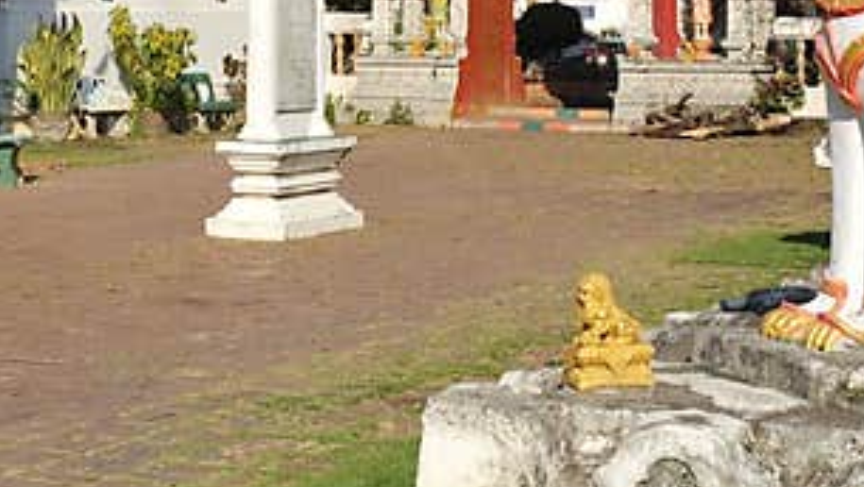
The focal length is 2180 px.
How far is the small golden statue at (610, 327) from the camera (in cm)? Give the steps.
Edges: (598, 271), (598, 390)
Real size ≈ 33.7 cm
Size in pixels = 390 - 271 = 119 px
Depth = focal length * real size / size in pixels = 2180 * 33.7 / 119 = 617.4 cm
